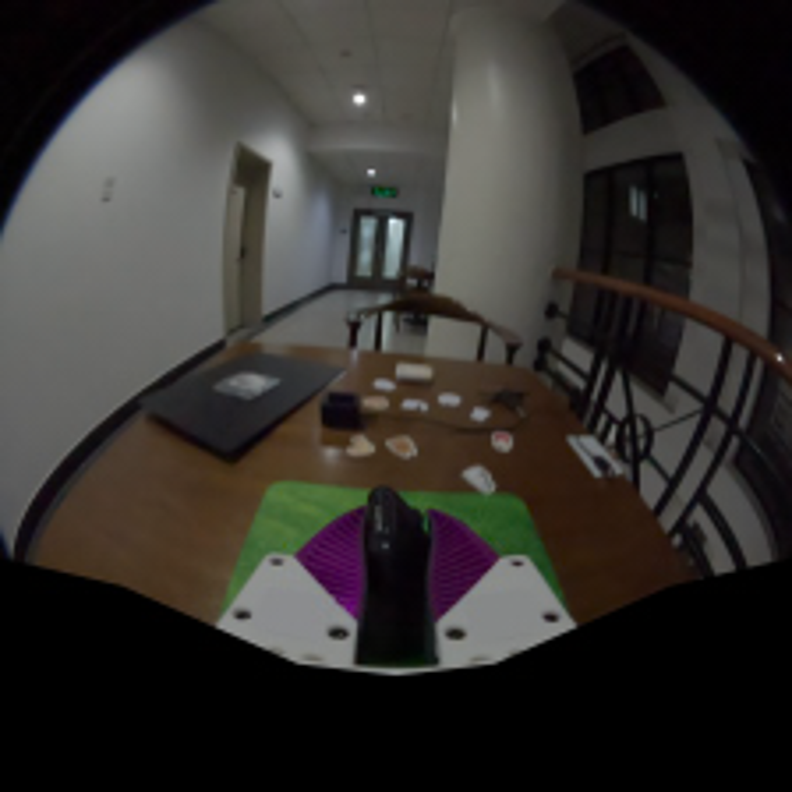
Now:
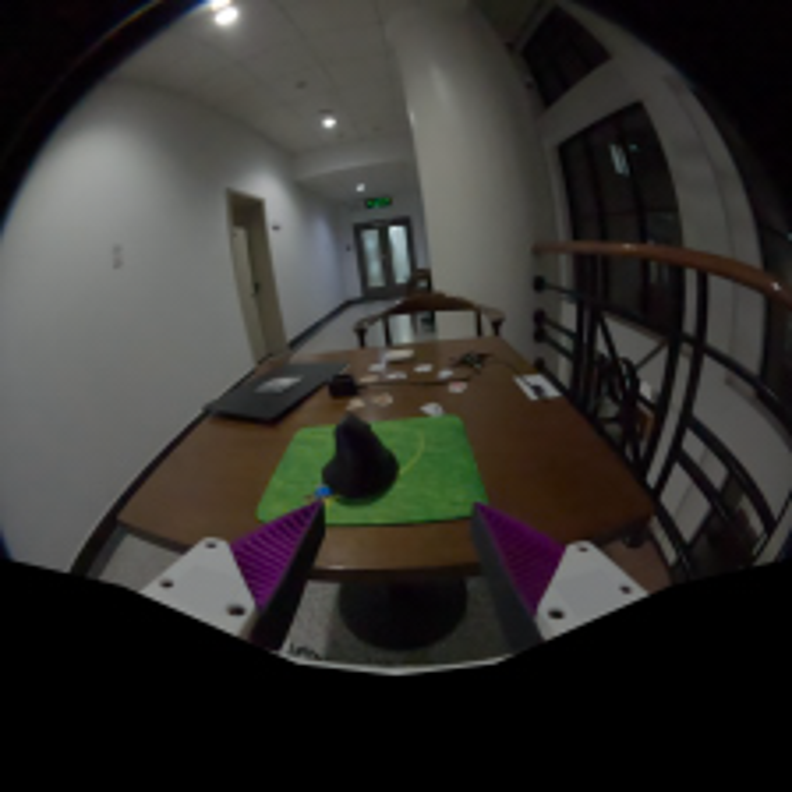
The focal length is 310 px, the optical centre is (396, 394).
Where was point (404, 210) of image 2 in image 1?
[409, 205]
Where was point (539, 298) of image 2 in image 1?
[548, 326]
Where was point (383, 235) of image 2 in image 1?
[381, 225]
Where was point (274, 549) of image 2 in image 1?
on the gripper
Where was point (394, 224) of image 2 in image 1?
[395, 216]
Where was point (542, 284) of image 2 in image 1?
[554, 311]
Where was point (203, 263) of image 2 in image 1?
[193, 215]
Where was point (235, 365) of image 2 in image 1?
[203, 332]
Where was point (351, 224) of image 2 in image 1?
[352, 208]
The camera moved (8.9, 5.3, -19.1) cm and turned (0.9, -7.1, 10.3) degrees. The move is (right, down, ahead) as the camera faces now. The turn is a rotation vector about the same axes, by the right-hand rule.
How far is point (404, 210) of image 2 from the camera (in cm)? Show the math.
In image 1: (409, 205)
Lens distortion: too large to triangulate
Estimated depth ≈ 597.0 cm
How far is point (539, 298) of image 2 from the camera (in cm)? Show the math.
In image 1: (548, 326)
Lens distortion: too large to triangulate
Estimated depth ≈ 152.3 cm
